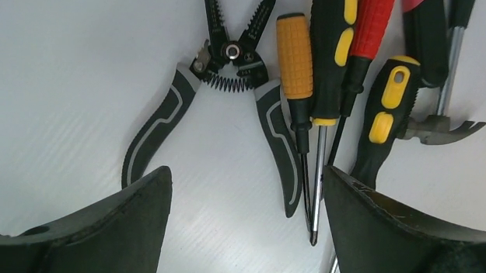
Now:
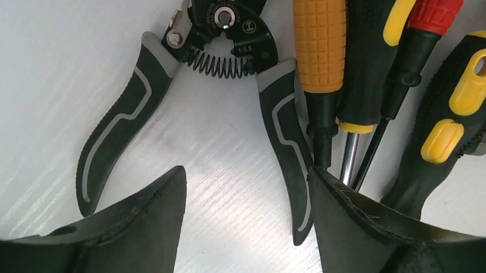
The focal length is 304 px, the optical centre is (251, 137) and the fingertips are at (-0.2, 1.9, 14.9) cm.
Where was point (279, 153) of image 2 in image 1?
[272, 144]
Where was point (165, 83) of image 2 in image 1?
[192, 96]
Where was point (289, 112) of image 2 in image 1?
[278, 114]
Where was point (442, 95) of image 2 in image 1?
[377, 97]
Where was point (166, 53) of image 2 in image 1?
[192, 75]
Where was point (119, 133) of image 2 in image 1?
[158, 133]
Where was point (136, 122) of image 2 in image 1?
[171, 124]
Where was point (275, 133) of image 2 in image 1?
[269, 128]
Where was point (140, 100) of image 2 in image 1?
[174, 108]
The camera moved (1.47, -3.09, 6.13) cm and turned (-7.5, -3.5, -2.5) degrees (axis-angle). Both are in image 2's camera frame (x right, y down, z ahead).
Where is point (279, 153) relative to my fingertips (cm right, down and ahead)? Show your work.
Match in image 1: (272, 144)
Lens distortion: small
Without the rotation = (272, 144) rotated by (7.5, 3.5, 2.5) degrees = (291, 105)
Disparity in y = 105 - 153 = -48 px
Pixels from centre = 105 - 137 = -32 px
Depth = (focal length * move down - pixels from centre * move ahead) / disparity = (304 * (-3.09) - (-32) * 6.13) / (-48) = (-939.36 - (-196.16)) / (-48) = -743.2 / (-48) = 15.5 cm
Right of the camera = (x - centre x) * depth / focal length = (279 - 251) * 15.5 / 304 = 1.4 cm
Down from the camera = (y - centre y) * depth / focal length = (153 - 137) * 15.5 / 304 = 0.8 cm
From the fingertips = (right, down, depth) - fingertips = (1.4, 0.8, 15.5) - (-0.2, 1.9, 14.9) = (1.6, -1.1, 0.6) cm
Would the fingertips close on that exact spot? maybe
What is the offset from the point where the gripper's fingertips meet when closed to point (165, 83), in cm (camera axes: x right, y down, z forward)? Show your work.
Match in image 1: (192, 96)
Lens distortion: small
Without the rotation = (192, 96) rotated by (7.5, 3.5, 2.5) degrees = (212, 53)
Disparity in x = 212 - 165 = 47 px
Pixels from centre = 212 - 251 = -39 px
Depth = (focal length * move right - pixels from centre * move ahead) / disparity = (304 * 1.47 - (-39) * 6.13) / 47 = (446.88 - (-239.07)) / 47 = 685.95 / 47 = 14.6 cm
Right of the camera = (x - centre x) * depth / focal length = (165 - 251) * 14.6 / 304 = -4.1 cm
Down from the camera = (y - centre y) * depth / focal length = (83 - 137) * 14.6 / 304 = -2.6 cm
From the fingertips = (right, down, depth) - fingertips = (-4.1, -2.6, 14.6) - (-0.2, 1.9, 14.9) = (-3.9, -4.5, -0.3) cm
Would the fingertips close on that exact spot? no
